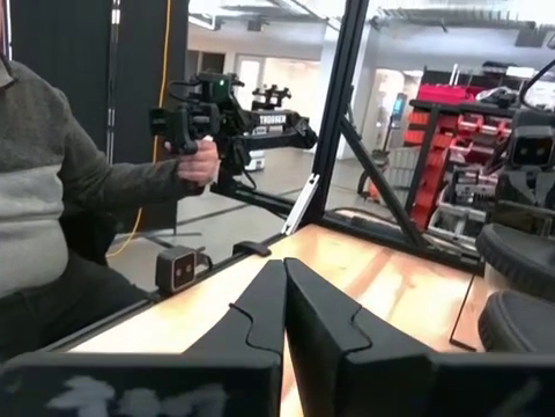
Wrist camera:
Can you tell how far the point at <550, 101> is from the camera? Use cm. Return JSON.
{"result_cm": 189.4}
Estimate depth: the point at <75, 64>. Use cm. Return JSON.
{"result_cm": 176.2}
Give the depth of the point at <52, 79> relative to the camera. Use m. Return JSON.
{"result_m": 1.706}
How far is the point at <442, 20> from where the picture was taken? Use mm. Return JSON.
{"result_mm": 4016}
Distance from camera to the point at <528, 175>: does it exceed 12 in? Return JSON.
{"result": true}
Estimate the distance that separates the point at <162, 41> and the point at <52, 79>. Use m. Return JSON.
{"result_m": 0.657}
